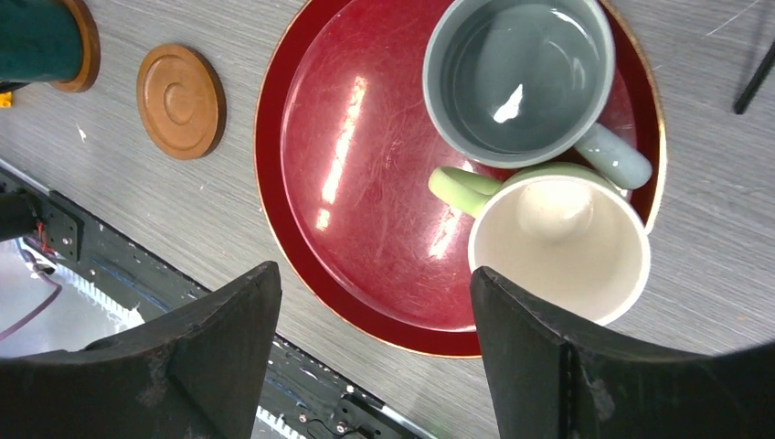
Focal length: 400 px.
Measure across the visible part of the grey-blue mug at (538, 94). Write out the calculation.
Real size ≈ 8.7 cm
Edge pixels: (424, 94), (608, 94)
Apparent size = 608 − 424 = 184 px
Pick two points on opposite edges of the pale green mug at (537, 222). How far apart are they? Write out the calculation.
Real size ≈ 11.5 cm
Edge pixels: (430, 177), (649, 270)
Apparent size = √((649 − 430)² + (270 − 177)²) = 238 px
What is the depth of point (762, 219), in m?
0.239
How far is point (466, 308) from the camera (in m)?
0.330
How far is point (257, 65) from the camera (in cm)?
34.9
